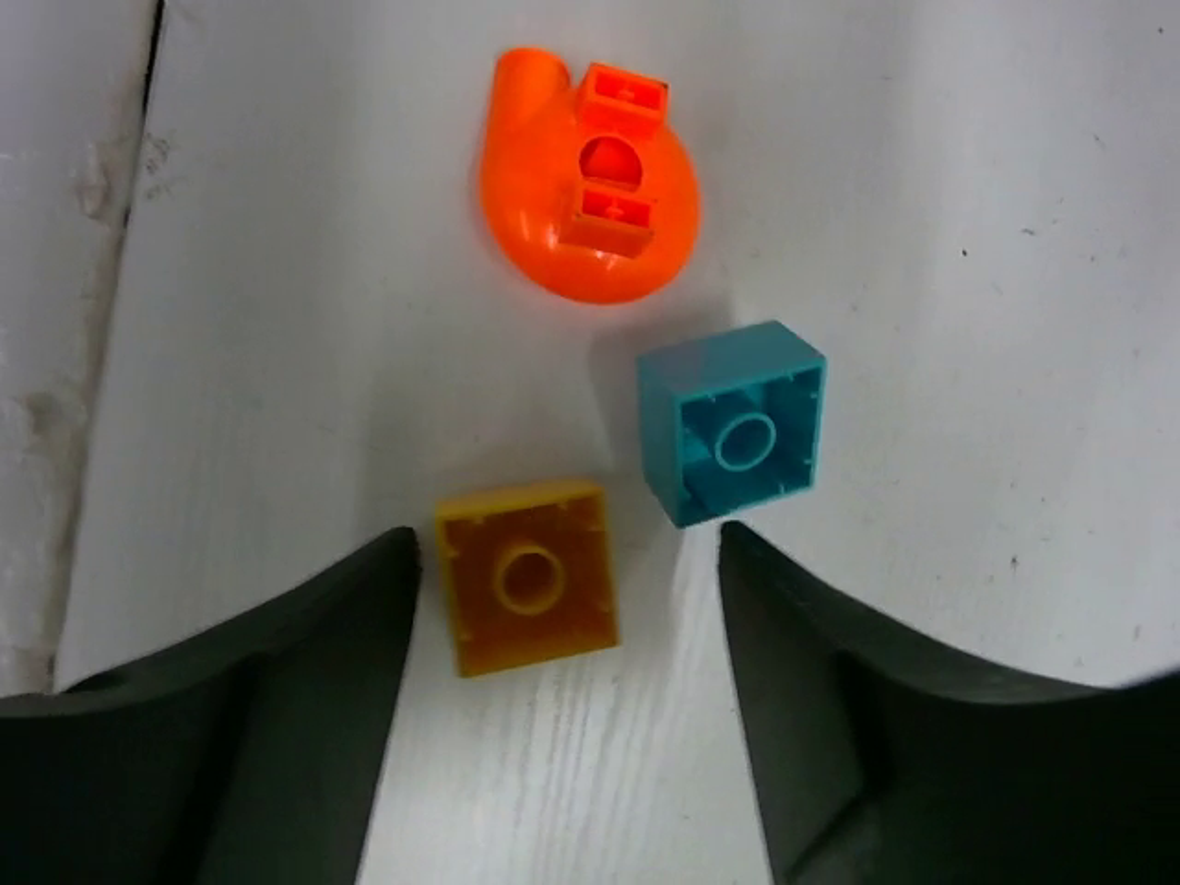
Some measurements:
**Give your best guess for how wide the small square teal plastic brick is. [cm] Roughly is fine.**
4 cm

